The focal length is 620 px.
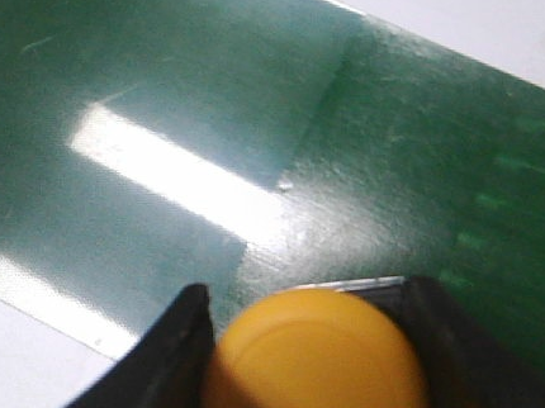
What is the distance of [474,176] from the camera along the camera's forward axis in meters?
0.208

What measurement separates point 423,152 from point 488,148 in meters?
0.022

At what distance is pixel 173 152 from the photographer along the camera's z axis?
0.740 feet

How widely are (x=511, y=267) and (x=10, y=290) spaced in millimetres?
173

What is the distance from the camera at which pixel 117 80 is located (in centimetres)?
23.2

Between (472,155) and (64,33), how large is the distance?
157 mm

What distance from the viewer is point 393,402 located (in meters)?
0.093

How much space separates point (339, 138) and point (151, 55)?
77 millimetres

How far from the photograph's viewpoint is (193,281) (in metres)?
0.219

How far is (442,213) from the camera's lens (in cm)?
20.9

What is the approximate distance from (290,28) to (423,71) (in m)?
0.050

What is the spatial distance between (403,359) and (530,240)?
0.126m

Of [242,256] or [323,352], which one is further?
[242,256]

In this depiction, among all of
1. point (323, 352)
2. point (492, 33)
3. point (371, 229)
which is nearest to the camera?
point (323, 352)

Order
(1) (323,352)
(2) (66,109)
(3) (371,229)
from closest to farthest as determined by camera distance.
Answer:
(1) (323,352) → (3) (371,229) → (2) (66,109)

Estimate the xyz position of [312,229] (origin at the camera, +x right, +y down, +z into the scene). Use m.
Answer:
(0.014, 0.009, 0.215)

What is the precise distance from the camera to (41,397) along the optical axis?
0.973 ft

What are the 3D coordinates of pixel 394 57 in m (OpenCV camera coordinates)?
(0.043, -0.052, 0.216)

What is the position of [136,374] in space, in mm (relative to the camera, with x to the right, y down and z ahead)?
(-18, 22, 85)

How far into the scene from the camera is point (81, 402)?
0.262 ft

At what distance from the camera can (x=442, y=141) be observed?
0.693 ft

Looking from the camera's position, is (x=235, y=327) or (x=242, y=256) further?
(x=242, y=256)

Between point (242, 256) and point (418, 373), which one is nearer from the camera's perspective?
point (418, 373)
